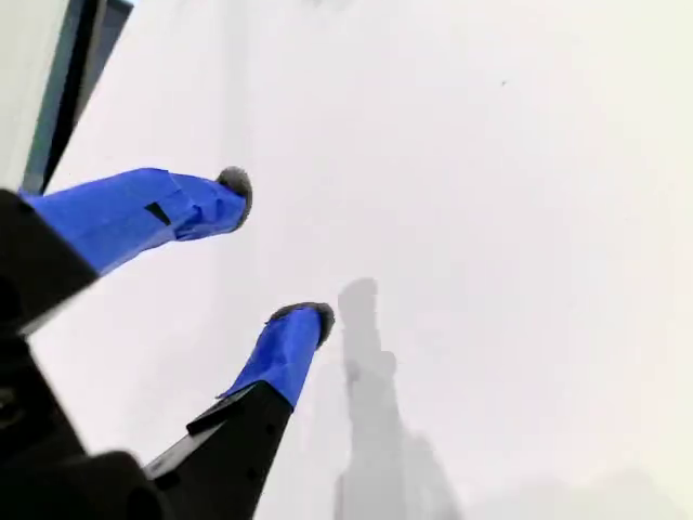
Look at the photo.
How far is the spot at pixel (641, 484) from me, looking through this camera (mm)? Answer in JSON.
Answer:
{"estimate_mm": 92}
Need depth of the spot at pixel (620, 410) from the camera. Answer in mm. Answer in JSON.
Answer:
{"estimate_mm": 98}
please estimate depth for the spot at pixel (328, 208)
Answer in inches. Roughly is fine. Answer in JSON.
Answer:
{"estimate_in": 7}
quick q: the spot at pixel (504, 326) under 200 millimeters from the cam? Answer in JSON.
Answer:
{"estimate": true}
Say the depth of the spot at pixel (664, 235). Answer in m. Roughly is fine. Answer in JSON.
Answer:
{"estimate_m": 0.10}
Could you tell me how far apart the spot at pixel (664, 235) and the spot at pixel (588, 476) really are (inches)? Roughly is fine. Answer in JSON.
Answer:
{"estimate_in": 2}
